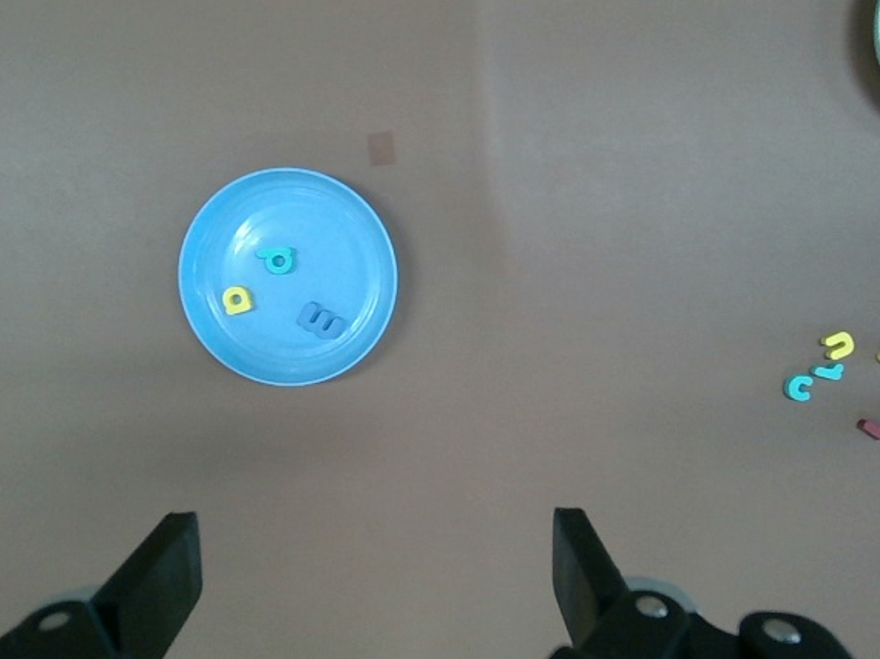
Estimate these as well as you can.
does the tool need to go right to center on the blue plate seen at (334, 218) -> nope
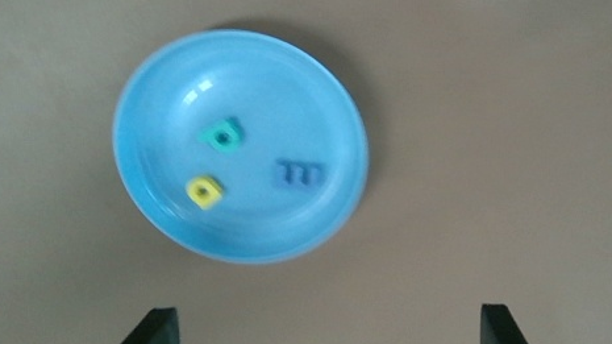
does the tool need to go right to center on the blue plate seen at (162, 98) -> nope
